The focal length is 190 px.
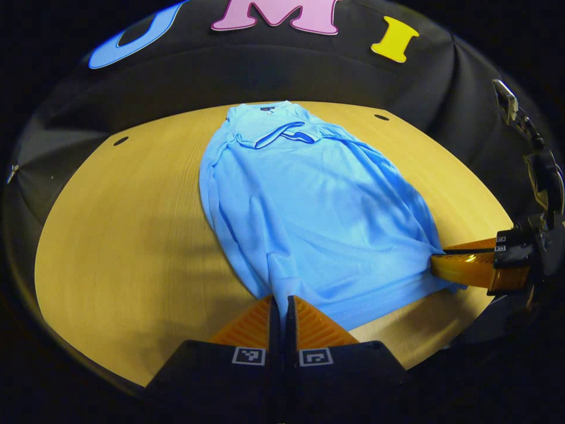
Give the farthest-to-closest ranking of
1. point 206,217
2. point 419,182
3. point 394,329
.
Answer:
point 419,182, point 206,217, point 394,329

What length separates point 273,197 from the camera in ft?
0.74

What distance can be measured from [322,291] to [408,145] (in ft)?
1.52

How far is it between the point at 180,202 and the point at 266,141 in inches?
7.33

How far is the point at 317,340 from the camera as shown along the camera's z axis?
0.254ft

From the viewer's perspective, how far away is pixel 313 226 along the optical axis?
7.84 inches

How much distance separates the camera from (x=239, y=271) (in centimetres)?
16.3

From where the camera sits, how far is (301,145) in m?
0.31

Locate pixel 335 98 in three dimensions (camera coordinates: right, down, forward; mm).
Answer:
(185, -466, 548)

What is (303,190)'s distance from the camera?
0.774 feet

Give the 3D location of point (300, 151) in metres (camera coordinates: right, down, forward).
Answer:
(0.028, -0.113, 0.296)

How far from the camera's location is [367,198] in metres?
0.23

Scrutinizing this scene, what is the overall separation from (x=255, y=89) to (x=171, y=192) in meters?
0.48

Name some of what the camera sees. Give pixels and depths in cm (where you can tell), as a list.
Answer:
- shirt [309,212]: 21.2 cm
- wooden counter [126,248]

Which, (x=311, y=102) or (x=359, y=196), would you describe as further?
(x=311, y=102)

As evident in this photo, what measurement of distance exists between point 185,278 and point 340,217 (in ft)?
0.59

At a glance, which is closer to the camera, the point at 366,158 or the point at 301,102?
the point at 366,158

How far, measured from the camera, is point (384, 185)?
0.24 meters
